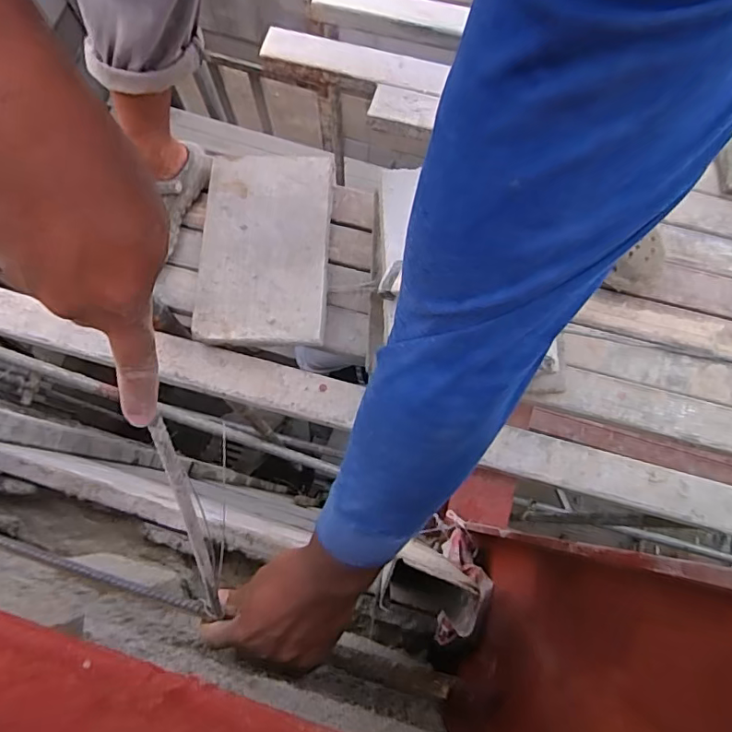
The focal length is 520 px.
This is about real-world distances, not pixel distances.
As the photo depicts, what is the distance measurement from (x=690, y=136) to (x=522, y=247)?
0.219 ft

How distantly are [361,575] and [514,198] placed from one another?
329 millimetres

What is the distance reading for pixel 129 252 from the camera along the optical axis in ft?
0.802

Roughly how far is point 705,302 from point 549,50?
3.007 ft

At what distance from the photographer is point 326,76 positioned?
107.2 centimetres

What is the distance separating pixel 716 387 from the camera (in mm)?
861

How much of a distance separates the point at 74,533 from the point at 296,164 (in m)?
0.691

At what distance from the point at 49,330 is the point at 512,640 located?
2.828 feet

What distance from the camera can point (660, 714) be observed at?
27.7cm

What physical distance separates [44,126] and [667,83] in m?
0.224

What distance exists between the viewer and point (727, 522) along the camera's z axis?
80.9 cm

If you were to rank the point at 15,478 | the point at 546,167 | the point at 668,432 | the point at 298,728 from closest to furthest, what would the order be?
the point at 298,728
the point at 546,167
the point at 15,478
the point at 668,432

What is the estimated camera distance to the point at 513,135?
18.8 cm

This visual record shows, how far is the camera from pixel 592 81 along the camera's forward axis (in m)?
0.167

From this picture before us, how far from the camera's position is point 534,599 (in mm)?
505

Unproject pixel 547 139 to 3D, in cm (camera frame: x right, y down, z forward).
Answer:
(6.4, -8.0, 18.3)

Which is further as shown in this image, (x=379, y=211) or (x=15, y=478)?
(x=379, y=211)

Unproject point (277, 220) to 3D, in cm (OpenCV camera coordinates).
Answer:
(-15.5, -25.4, 90.6)

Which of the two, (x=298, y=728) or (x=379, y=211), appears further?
(x=379, y=211)

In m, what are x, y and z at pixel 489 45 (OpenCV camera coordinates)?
(0.044, -0.113, 0.184)

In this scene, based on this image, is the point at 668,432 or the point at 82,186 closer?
the point at 82,186

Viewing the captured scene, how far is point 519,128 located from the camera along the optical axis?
0.609 ft

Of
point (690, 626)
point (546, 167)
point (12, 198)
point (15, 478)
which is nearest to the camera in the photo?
point (546, 167)
